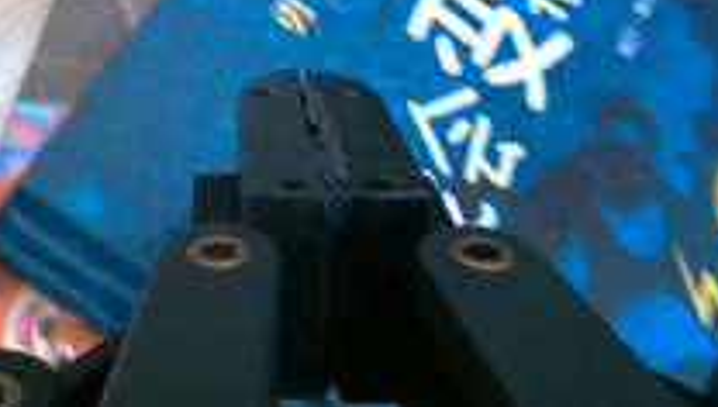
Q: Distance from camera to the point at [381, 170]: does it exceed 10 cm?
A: no
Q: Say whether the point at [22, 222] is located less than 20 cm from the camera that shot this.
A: yes
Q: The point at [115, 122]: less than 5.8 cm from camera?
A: no
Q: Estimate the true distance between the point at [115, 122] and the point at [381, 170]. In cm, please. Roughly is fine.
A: ~6 cm
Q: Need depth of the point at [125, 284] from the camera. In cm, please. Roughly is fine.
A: ~11 cm
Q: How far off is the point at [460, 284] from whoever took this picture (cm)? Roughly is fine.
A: ~7 cm
